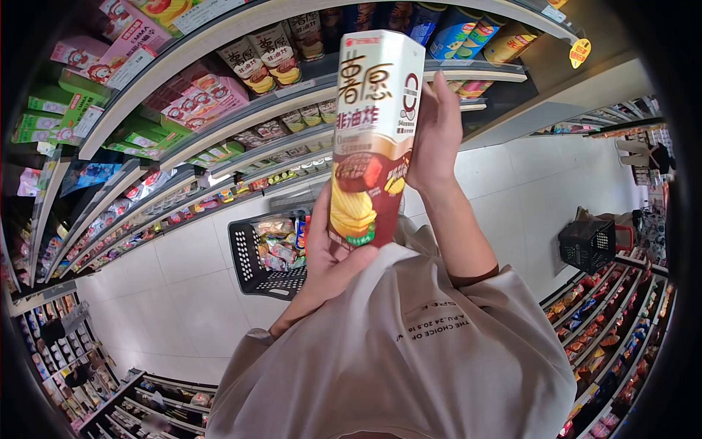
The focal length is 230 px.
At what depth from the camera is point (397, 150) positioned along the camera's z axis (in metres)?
0.18

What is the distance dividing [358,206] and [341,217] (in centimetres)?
2.8

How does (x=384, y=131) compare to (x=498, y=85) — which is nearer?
(x=384, y=131)

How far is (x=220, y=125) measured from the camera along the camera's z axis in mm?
465

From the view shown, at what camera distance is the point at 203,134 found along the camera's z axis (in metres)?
0.47

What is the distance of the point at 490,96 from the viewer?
650 millimetres

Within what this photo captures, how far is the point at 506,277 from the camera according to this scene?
26.0cm

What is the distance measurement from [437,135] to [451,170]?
0.04m

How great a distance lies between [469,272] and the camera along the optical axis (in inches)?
11.67

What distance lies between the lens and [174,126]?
386mm

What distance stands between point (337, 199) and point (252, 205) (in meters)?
1.41

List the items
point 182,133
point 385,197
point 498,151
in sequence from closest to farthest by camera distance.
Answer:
point 385,197 < point 182,133 < point 498,151

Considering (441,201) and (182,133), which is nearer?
(441,201)

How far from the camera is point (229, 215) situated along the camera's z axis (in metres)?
1.49

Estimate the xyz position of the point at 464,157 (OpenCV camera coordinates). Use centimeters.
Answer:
(91.0, -54.2, 139.1)

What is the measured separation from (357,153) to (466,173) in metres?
1.61

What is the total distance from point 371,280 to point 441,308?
0.12 m

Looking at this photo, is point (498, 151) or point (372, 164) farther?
point (498, 151)

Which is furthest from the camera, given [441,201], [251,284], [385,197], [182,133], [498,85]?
[251,284]

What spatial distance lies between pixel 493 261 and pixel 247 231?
116.0 centimetres

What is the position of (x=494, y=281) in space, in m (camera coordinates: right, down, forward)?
(0.228, 0.072, 0.267)

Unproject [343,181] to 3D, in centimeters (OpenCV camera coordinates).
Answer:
(0.4, -4.5, 20.2)

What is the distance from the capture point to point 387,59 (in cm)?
12.6
